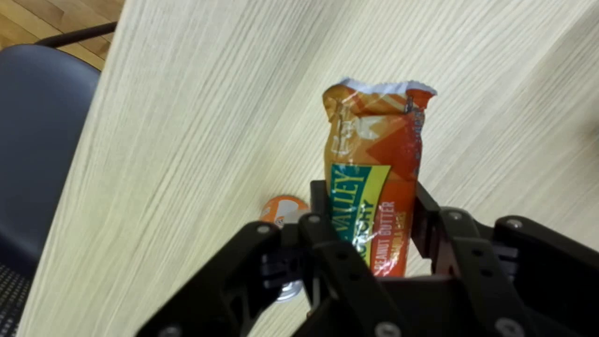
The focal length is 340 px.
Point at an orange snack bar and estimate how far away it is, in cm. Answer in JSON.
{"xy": [375, 113], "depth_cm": 13.9}
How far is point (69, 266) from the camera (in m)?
0.438
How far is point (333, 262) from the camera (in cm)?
9.3
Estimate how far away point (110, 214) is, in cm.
40.3
